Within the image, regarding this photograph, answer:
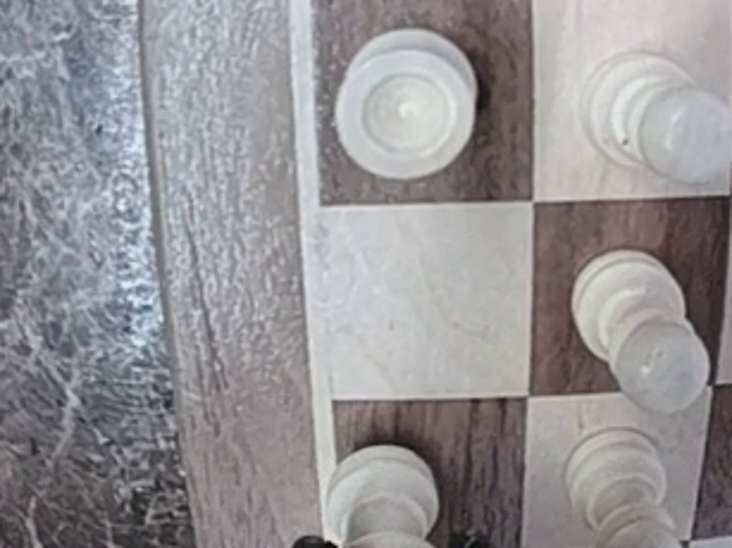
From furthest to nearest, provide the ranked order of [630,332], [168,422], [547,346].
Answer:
[168,422], [547,346], [630,332]

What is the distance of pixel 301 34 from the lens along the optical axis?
4.22 inches

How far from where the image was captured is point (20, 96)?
5.42 inches

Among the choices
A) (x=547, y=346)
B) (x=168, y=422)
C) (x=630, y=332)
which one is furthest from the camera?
(x=168, y=422)

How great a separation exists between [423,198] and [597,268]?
1.04 inches

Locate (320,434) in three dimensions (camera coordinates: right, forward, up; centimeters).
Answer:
(-0.7, 12.7, -2.5)

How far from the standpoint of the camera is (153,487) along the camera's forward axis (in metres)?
0.162

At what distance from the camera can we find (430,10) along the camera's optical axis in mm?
105

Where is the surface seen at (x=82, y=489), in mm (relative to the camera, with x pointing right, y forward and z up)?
(-60, 164, -47)

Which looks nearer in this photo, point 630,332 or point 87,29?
point 630,332

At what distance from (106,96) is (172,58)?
0.033 metres

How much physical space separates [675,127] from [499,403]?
0.056 m

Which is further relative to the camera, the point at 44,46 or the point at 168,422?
the point at 168,422

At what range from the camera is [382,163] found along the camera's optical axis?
81mm

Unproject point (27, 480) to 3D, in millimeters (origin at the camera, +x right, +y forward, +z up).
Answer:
(-73, 165, -46)

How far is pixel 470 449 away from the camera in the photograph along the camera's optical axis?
0.126 meters

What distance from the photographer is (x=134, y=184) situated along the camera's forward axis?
141 millimetres

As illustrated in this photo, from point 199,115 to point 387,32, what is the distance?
1.14 inches

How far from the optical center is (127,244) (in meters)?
0.145

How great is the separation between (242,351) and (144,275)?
0.034 meters

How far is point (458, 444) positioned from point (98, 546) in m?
0.092

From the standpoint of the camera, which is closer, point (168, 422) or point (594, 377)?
point (594, 377)

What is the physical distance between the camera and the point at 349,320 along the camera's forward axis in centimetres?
12.0
